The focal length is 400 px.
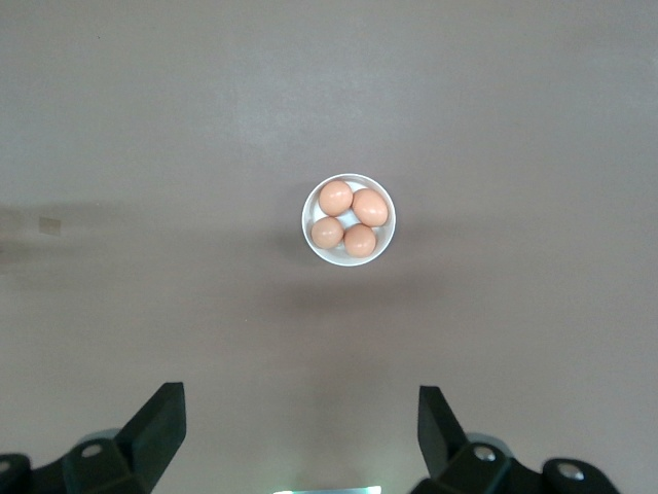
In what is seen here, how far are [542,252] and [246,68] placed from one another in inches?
18.86

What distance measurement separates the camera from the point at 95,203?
21.57 inches

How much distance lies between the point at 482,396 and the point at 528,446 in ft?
0.41

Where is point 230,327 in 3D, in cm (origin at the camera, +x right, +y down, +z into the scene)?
(-15.0, 11.8, 59.1)

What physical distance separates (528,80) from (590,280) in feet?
0.98

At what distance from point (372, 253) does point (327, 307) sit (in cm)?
11.9

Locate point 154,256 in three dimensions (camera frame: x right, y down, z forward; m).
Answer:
(-0.252, 0.012, 0.565)

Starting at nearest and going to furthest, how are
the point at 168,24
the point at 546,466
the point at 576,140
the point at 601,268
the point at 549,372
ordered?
the point at 546,466, the point at 168,24, the point at 576,140, the point at 601,268, the point at 549,372

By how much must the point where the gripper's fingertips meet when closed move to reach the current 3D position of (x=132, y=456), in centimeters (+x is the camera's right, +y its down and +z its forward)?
(-4.6, 0.0, -5.1)

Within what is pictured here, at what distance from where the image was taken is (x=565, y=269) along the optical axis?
1.881 feet

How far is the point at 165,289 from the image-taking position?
577mm

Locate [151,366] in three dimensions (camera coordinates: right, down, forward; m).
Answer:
(-0.275, 0.181, 0.604)

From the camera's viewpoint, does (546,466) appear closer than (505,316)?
Yes

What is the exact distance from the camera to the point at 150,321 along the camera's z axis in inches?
23.14

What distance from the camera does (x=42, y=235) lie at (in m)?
0.56

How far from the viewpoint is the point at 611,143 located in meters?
0.53

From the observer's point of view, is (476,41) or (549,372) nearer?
(476,41)

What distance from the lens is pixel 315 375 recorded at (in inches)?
23.99

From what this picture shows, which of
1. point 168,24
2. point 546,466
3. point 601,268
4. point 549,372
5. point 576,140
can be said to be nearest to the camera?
point 546,466

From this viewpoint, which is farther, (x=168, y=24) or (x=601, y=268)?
(x=601, y=268)

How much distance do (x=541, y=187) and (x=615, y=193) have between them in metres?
0.11

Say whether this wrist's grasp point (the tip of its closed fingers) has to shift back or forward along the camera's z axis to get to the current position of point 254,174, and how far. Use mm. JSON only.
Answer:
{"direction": "forward", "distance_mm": 376}

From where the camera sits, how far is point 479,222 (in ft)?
1.83

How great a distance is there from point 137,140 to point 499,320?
1.876 feet

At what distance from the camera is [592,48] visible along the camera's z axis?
19.92 inches

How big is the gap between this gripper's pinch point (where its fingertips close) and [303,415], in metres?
0.51

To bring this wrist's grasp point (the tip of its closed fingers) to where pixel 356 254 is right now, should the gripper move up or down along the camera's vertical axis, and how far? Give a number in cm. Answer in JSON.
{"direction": "up", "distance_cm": 5.2}
